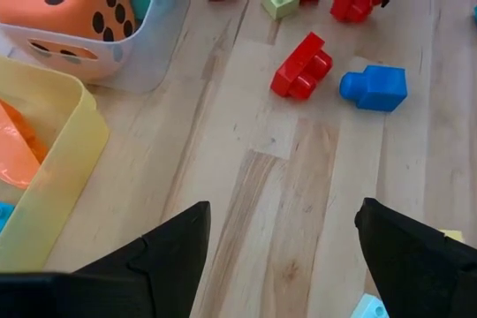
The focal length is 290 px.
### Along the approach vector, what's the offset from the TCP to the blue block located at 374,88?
18.2 cm

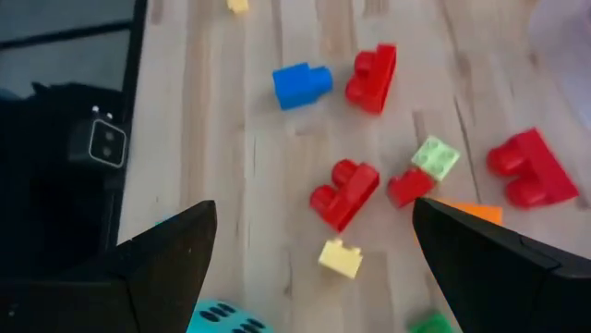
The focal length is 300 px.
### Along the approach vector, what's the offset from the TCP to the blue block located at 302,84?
21.6 cm

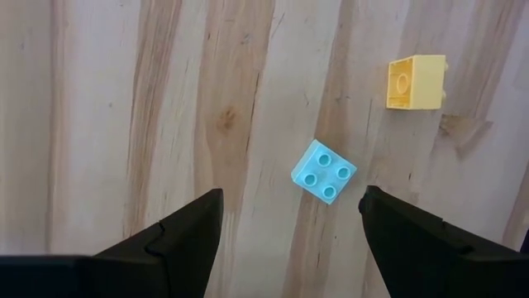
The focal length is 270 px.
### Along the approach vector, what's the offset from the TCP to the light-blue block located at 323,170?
6.8 cm

